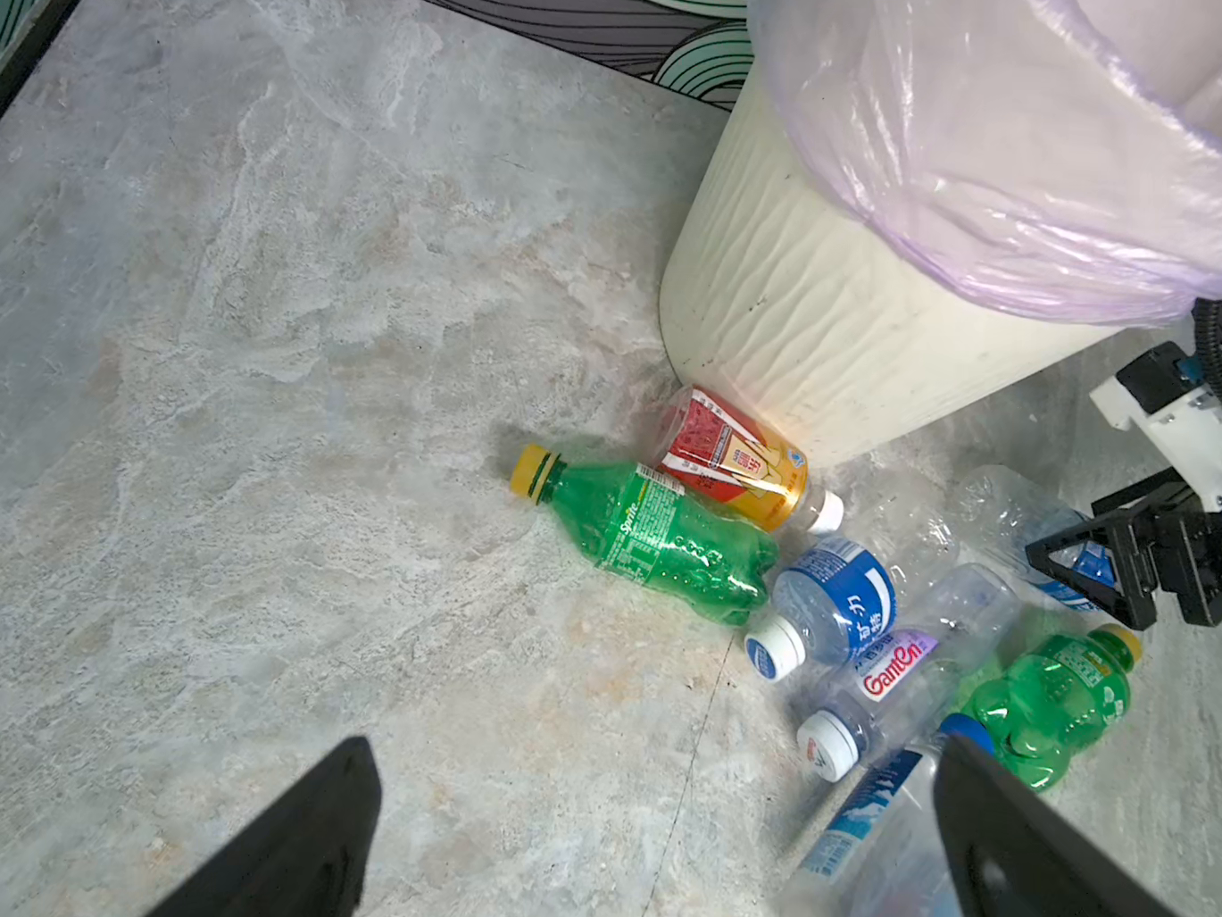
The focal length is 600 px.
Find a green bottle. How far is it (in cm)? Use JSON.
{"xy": [648, 532], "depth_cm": 33.5}
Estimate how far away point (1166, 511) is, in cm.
35.3
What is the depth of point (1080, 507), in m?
0.545
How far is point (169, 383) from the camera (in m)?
0.336
